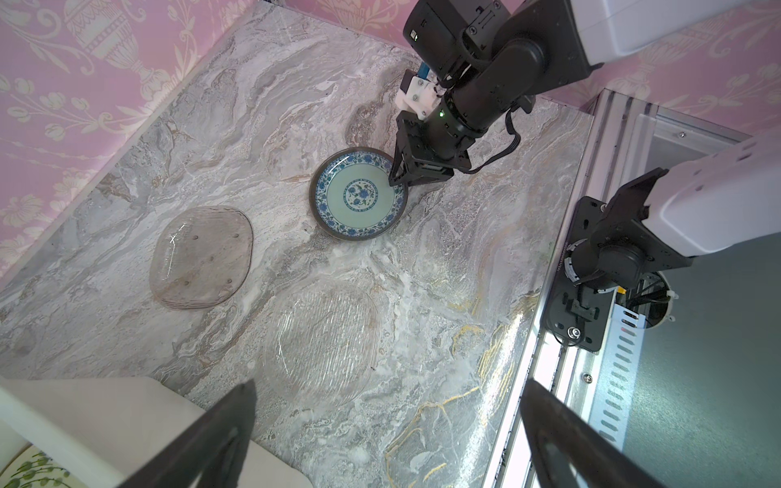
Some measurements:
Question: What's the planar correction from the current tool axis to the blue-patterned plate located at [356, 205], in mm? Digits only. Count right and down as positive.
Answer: -43, 59

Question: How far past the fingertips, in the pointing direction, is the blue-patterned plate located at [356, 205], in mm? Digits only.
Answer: 341

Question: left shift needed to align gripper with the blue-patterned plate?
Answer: yes

